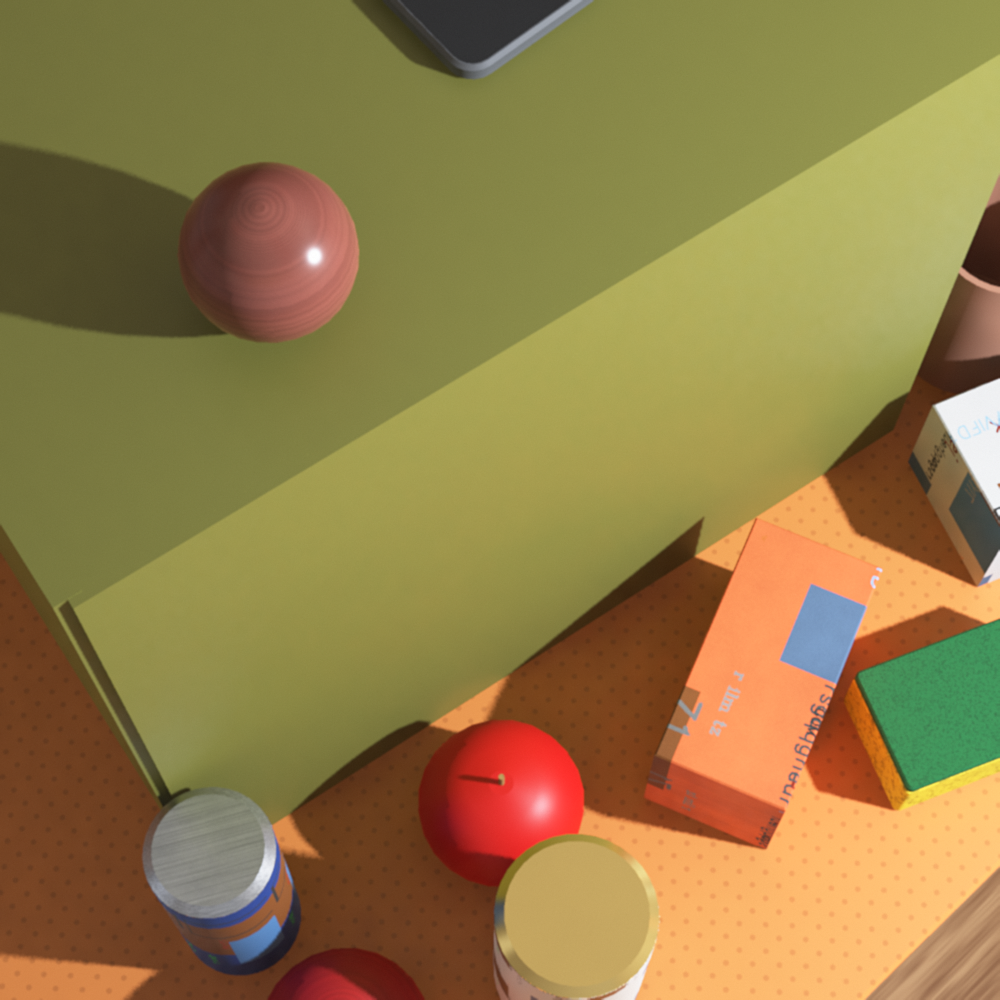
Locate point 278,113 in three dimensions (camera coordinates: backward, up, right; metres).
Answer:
(-0.746, 0.131, -0.075)

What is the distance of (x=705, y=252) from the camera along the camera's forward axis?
0.746 m

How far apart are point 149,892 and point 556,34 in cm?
45.2

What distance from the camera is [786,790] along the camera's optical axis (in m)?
0.943

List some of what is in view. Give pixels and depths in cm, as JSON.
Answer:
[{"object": "can", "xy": [223, 880], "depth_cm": 86.6}]

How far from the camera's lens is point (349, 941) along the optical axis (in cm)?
99.1

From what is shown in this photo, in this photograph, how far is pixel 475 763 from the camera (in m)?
0.954

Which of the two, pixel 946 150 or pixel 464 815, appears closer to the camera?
pixel 946 150

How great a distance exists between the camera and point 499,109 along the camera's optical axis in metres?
0.747

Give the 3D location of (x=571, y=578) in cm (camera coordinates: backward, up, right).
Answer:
(-97.0, -3.5, 3.2)

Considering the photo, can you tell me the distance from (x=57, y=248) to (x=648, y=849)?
429 mm

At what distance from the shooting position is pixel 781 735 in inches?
37.50

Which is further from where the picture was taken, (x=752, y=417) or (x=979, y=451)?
(x=979, y=451)

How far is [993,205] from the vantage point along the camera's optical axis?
1.054 metres

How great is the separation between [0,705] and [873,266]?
457mm

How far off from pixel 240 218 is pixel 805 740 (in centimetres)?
40.2

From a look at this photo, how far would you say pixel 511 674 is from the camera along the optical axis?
1039mm

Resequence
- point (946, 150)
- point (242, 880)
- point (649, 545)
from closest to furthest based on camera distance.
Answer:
point (946, 150), point (242, 880), point (649, 545)
